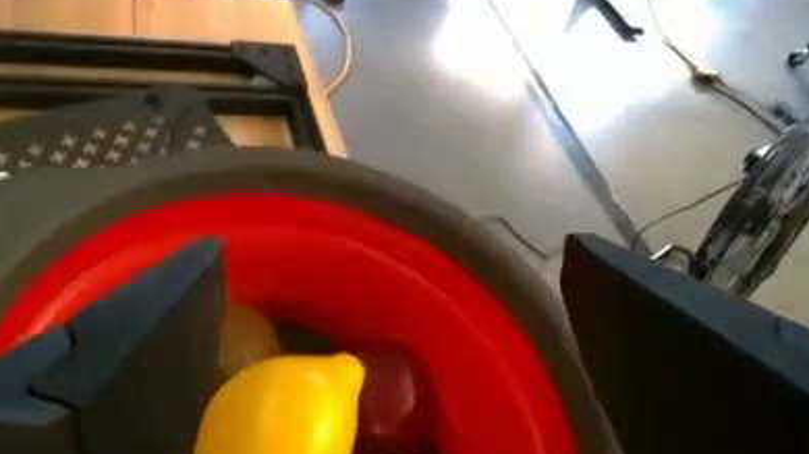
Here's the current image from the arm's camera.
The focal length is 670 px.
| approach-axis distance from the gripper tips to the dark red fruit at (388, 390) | 89 mm |
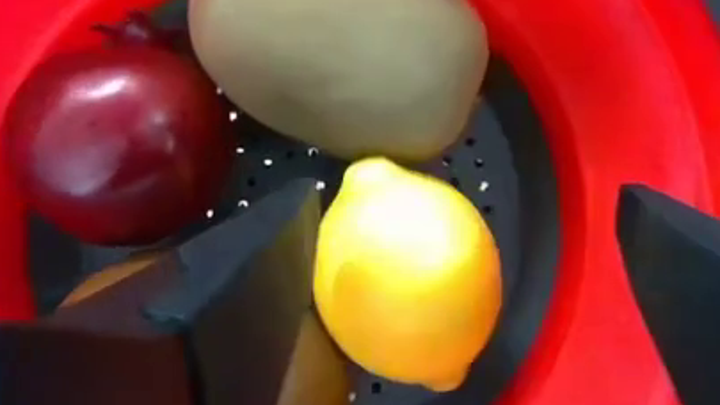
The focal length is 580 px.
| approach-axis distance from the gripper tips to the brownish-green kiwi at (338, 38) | 20 mm |
